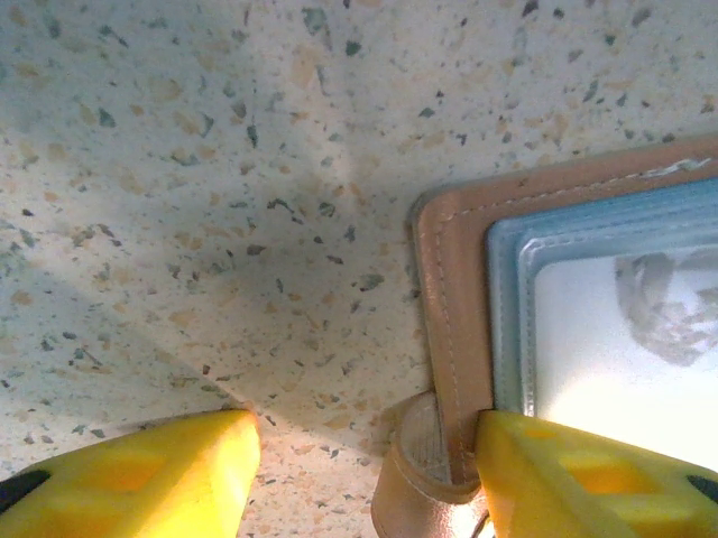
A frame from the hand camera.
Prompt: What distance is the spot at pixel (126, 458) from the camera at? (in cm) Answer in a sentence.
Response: The distance between the lens and the spot at pixel (126, 458) is 7.0 cm.

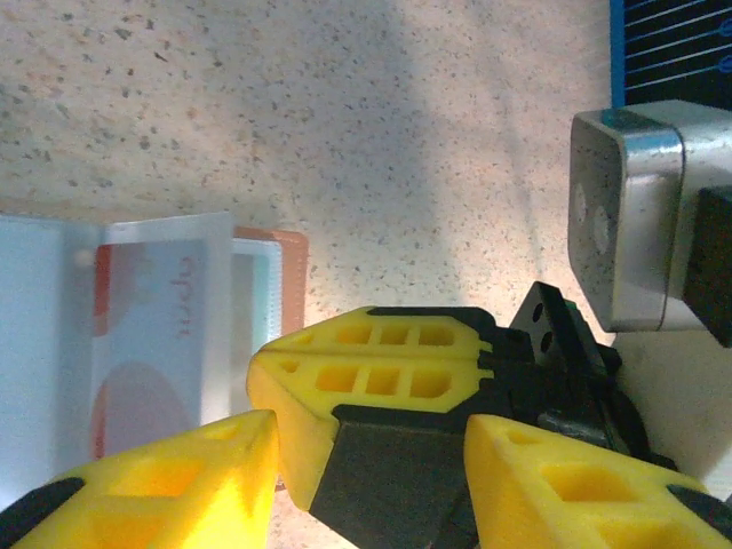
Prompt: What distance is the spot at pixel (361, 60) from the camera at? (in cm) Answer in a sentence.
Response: The distance between the lens and the spot at pixel (361, 60) is 21.4 cm.

